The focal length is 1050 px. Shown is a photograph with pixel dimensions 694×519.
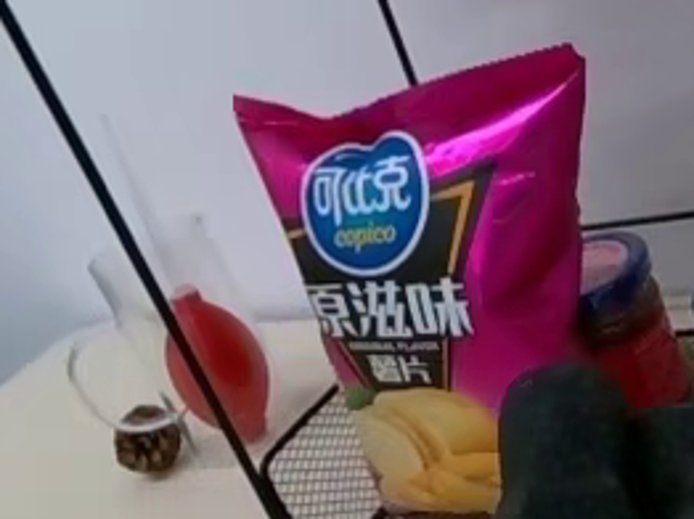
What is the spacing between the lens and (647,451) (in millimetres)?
85

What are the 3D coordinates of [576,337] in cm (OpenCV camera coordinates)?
(8.3, 2.8, 36.8)

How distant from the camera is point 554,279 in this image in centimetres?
35.9

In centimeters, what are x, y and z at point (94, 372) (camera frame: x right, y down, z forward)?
(-18.8, 8.7, 82.7)

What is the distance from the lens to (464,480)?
382 mm

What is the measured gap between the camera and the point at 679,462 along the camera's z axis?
0.258 feet

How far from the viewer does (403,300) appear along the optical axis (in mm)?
363

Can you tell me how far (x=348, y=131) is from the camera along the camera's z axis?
387 millimetres

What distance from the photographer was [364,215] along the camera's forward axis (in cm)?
36.8

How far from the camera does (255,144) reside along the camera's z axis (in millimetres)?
410

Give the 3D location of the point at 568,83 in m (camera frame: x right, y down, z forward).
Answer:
(0.072, -0.057, 0.339)

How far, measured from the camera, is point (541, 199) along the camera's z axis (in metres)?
0.346
